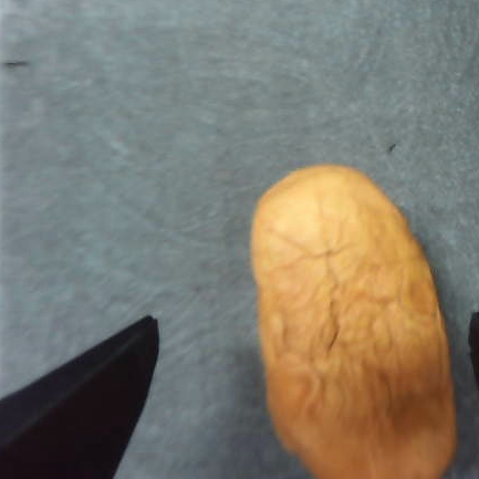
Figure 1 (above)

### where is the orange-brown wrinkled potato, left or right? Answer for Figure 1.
Right

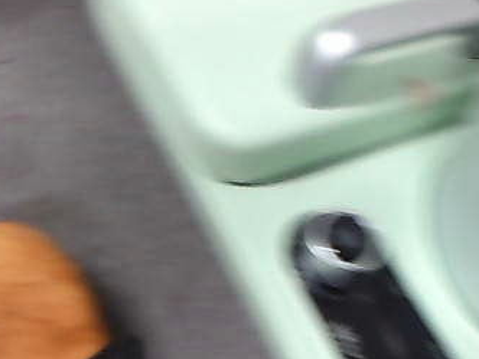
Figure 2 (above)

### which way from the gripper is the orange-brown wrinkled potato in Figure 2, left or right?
Left

